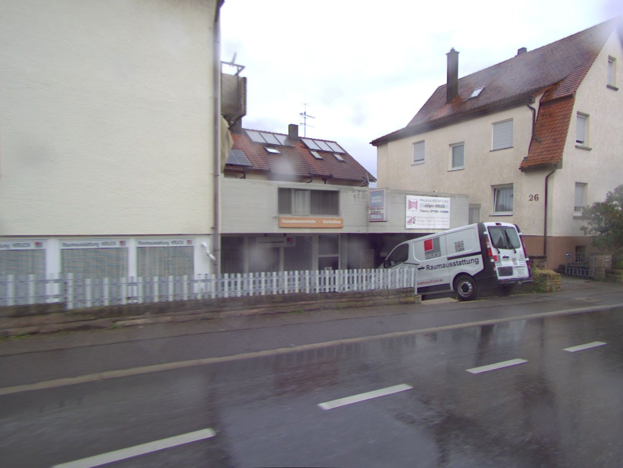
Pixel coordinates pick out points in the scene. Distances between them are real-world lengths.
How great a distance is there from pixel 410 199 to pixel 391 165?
11527 millimetres

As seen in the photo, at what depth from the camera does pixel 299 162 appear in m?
29.7

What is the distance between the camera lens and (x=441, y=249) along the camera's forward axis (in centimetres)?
1098

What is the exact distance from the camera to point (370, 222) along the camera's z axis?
1145 cm

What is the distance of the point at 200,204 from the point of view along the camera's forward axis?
28.8ft

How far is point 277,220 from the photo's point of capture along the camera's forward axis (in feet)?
32.3

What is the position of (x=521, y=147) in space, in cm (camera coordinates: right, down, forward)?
(887, -352, 1664)

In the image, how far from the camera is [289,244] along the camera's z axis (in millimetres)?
12455

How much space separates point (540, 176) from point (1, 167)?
1758 cm

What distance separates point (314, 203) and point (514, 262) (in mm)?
5563

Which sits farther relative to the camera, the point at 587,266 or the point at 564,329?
the point at 564,329

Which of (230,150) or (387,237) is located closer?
(230,150)

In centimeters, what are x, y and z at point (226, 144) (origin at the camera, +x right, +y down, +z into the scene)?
(-208, -208, 923)

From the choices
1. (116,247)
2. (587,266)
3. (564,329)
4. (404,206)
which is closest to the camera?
(116,247)

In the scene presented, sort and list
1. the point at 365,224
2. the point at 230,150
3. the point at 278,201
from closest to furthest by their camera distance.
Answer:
the point at 230,150 → the point at 278,201 → the point at 365,224

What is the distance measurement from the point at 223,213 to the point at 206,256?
1.06 m

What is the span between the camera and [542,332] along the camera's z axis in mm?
15769

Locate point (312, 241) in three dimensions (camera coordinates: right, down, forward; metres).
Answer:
(0.02, 0.26, 12.84)

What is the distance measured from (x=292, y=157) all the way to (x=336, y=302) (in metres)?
24.0

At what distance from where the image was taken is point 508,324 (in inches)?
402

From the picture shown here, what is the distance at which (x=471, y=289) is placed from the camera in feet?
33.4

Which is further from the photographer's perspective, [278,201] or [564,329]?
[564,329]

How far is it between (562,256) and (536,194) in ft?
8.70
